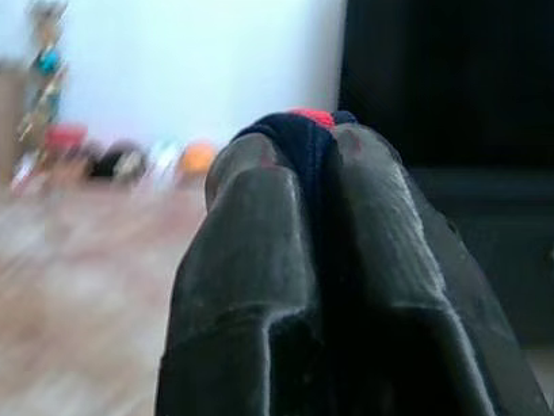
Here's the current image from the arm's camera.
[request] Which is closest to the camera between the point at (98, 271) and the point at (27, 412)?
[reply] The point at (27, 412) is closer.
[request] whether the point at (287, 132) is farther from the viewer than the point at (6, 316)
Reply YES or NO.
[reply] NO
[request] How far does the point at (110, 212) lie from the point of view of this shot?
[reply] About 35.0 in from the camera.
